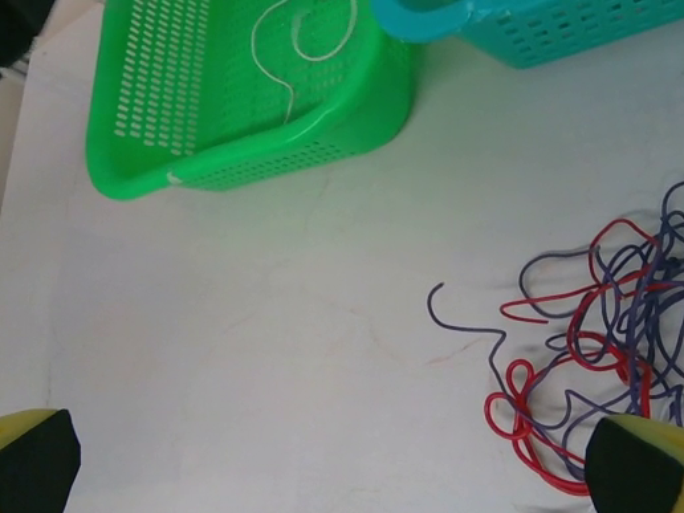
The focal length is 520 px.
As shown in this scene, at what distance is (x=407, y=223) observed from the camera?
1.081 feet

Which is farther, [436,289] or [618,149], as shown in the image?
[436,289]

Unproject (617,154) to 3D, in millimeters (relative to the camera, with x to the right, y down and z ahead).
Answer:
(140, -52, 269)

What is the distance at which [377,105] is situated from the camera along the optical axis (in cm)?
29.9

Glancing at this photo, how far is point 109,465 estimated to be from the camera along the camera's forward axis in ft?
1.448

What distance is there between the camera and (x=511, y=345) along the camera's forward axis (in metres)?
0.278

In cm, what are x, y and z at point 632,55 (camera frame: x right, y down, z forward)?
(15.2, -10.6, 27.5)

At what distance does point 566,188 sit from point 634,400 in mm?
110

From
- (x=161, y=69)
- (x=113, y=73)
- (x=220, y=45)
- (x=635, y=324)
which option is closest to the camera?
(x=635, y=324)

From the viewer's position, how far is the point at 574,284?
0.876ft

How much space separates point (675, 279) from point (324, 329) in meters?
0.199

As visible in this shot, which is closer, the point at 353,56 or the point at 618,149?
the point at 618,149

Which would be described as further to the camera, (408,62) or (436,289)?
(408,62)

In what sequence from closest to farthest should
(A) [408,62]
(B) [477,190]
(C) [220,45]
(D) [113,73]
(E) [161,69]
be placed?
1. (B) [477,190]
2. (A) [408,62]
3. (D) [113,73]
4. (E) [161,69]
5. (C) [220,45]

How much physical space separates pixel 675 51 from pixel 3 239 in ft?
2.426

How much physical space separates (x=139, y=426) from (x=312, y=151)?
27.8 cm

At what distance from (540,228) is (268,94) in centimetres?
24.7

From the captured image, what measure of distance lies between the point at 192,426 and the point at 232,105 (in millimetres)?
267

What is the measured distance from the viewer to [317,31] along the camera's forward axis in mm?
405

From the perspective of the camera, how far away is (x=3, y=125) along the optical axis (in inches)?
30.11

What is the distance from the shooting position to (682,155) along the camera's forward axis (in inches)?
9.96

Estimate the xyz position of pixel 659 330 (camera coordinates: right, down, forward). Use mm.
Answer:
(145, 34, 242)

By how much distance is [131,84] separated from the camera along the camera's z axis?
0.413 m
